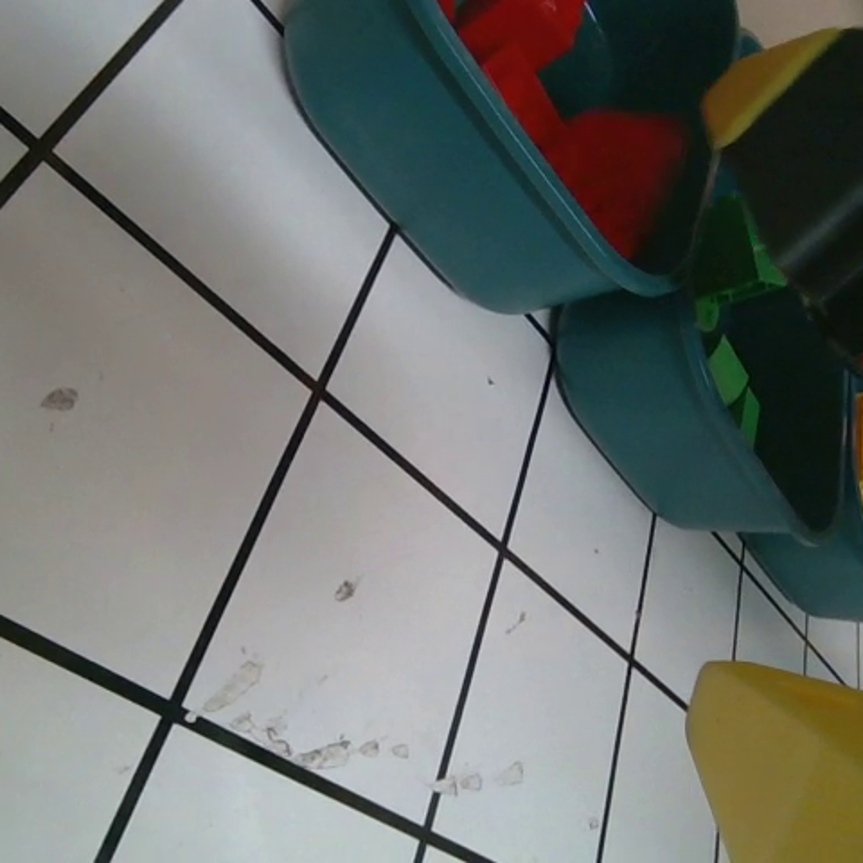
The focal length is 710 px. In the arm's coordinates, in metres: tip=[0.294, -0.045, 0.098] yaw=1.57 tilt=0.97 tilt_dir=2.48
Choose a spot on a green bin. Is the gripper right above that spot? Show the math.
Green bin: pixel (648, 423)
Where the gripper would land: (72, 660)
Error right in the image: about 0.209 m
Error up in the image: about 0.084 m
Image right, in the arm's axes = (cos(yaw), sin(yaw)) = (cos(1.57), sin(1.57)) = (0.001, 1.000)
Image up, in the arm's axes = (-sin(yaw), cos(yaw)) = (-1.000, 0.001)
Move = error right * image right + error up * image up = 0.209 * (0.001, 1.000) + 0.084 * (-1.000, 0.001) = (-0.084, 0.209) m
Goal = tip + move = (0.294, -0.045) + (-0.084, 0.209) = (0.210, 0.164) m
Length of the move = sqrt((-0.084)^2 + 0.209^2) = 0.225 m
Lined up (within 0.02 m)? 0.225 >= 0.02, so no
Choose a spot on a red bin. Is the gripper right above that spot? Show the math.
Red bin: pixel (459, 180)
Where the gripper would land: (72, 660)
Error right in the image: about 0.088 m
Error up in the image: about 0.138 m
Image right, in the arm's axes = (cos(yaw), sin(yaw)) = (cos(1.57), sin(1.57)) = (0.001, 1.000)
Image up, in the arm's axes = (-sin(yaw), cos(yaw)) = (-1.000, 0.001)
Move = error right * image right + error up * image up = 0.088 * (0.001, 1.000) + 0.138 * (-1.000, 0.001) = (-0.138, 0.088) m
Goal = tip + move = (0.294, -0.045) + (-0.138, 0.088) = (0.156, 0.043) m
Length of the move = sqrt((-0.138)^2 + 0.088^2) = 0.164 m
Lined up (within 0.02 m)? 0.164 >= 0.02, so no
